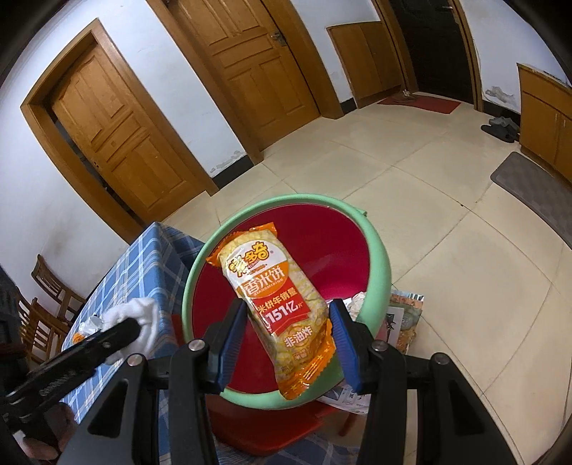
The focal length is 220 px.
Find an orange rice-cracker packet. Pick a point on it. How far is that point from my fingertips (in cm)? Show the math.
Where the fingertips would meet: at (288, 309), depth ~ 12.9 cm
Orange rice-cracker packet: at (289, 312), depth ~ 10.9 cm
Ahead = object depth - fingertip depth = 10.9 - 12.9 = -2.0 cm
Right of the fingertips ~ 0.0 cm
Down from the fingertips ~ -0.4 cm
Distance = sqrt(ahead**2 + right**2 + down**2) = sqrt((-2.0)**2 + 0.0**2 + (-0.4)**2) = 2.0 cm
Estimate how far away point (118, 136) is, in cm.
128.4
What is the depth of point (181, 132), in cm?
133.7
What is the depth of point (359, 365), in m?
0.067
